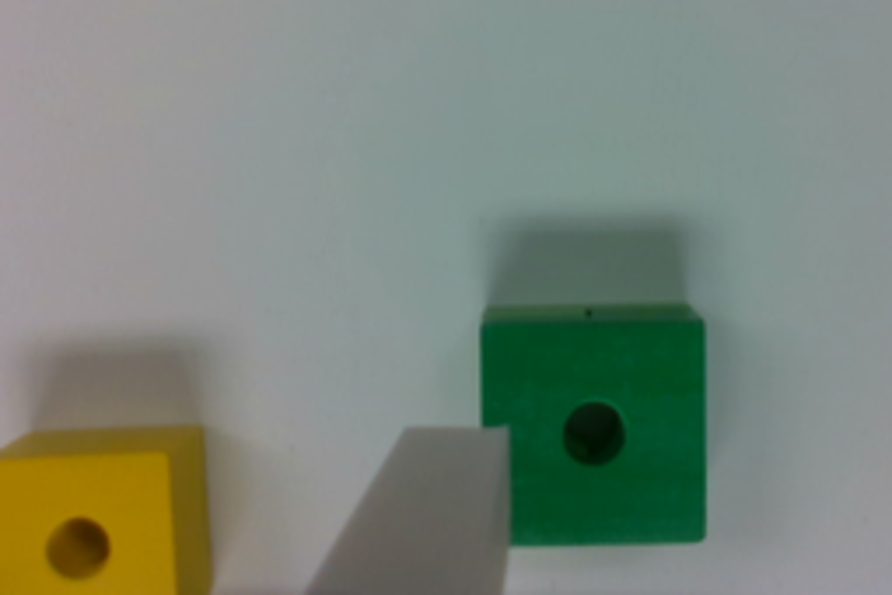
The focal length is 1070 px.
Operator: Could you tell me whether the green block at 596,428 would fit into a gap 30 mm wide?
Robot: no
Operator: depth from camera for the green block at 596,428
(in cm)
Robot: 28.3 cm
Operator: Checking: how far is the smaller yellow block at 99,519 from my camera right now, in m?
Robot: 0.272 m
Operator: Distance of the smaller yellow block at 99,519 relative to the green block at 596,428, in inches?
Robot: 5.0 in
